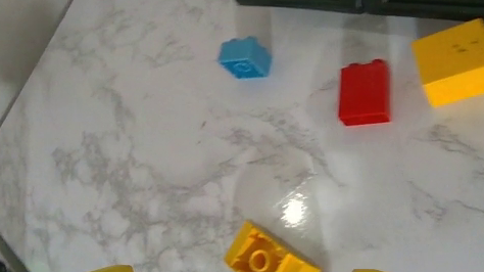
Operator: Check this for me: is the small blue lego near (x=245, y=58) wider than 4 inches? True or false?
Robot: False.
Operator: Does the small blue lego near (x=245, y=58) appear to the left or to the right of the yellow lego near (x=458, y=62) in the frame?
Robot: left
